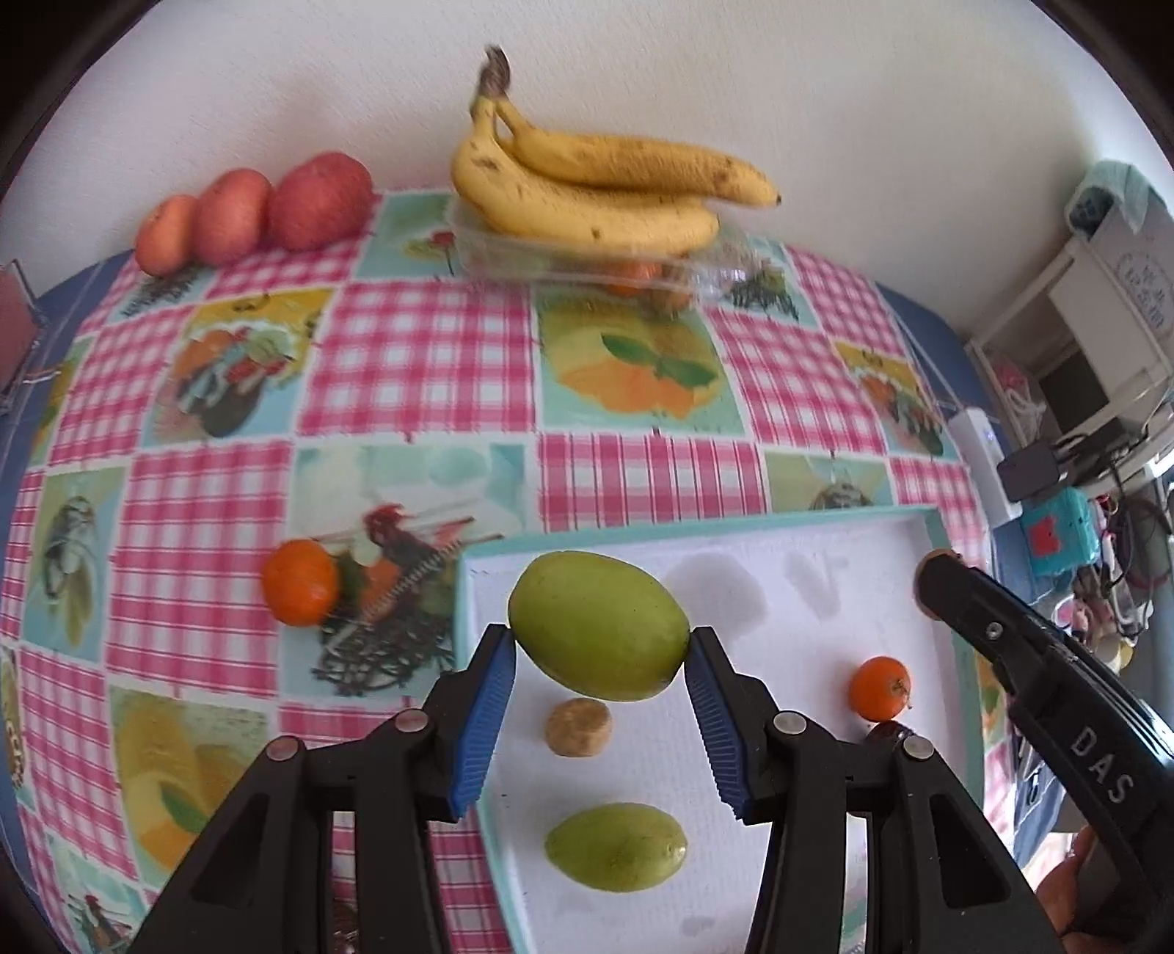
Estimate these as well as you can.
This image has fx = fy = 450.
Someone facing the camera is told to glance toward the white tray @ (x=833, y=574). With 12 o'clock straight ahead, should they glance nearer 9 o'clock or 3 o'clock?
9 o'clock
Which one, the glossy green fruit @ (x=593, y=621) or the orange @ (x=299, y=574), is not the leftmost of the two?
the glossy green fruit
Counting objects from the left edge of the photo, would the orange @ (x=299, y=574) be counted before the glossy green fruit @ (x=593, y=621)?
yes
